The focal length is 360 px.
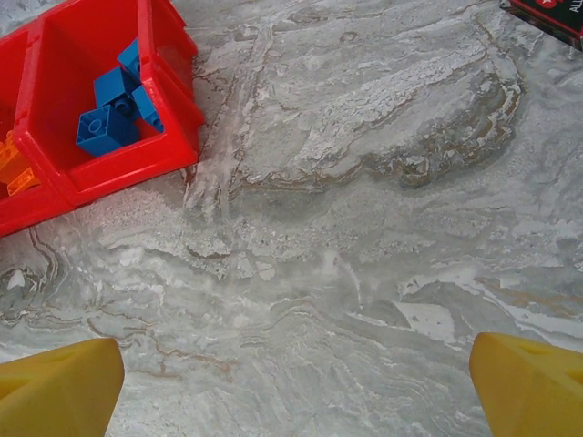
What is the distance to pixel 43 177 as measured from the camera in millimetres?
284

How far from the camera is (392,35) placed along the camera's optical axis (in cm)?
28.6

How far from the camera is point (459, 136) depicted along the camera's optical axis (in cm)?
23.9

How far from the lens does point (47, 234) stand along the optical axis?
1.117ft

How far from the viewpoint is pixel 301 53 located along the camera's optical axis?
1.021 feet

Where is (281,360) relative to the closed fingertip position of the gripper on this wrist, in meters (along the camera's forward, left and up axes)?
(0.134, 0.008, -0.056)

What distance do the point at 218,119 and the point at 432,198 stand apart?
0.195m

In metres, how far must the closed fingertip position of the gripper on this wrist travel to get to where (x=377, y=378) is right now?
0.136

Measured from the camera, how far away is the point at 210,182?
11.63 inches

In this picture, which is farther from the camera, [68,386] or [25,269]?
[25,269]

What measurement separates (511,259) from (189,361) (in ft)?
0.715

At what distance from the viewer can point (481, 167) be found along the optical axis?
0.227 m

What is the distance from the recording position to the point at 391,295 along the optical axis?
219 millimetres

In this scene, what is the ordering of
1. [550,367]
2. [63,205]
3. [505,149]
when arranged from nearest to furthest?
[550,367], [505,149], [63,205]

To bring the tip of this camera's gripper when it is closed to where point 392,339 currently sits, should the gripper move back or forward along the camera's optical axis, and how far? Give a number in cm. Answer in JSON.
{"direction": "forward", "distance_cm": 11.8}

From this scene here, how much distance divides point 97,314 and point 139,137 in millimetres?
159

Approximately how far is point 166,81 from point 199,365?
20.5 cm

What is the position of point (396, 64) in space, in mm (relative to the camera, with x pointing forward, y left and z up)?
(274, -81, 120)

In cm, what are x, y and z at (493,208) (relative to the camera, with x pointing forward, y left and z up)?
(21.7, -12.3, 0.7)

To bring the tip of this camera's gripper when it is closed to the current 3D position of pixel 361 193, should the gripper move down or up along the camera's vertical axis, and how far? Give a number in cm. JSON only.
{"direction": "up", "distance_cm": 5.3}

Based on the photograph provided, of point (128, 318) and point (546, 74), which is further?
point (128, 318)

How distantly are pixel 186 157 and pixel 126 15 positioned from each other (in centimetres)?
16.9

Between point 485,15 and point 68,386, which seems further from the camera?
point 485,15

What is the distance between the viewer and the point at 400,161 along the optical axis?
247mm

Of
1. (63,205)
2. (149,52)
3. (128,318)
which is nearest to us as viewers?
(149,52)

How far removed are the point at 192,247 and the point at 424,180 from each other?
17.8 centimetres

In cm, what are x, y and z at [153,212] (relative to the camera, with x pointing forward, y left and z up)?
(30.5, 12.0, 0.5)
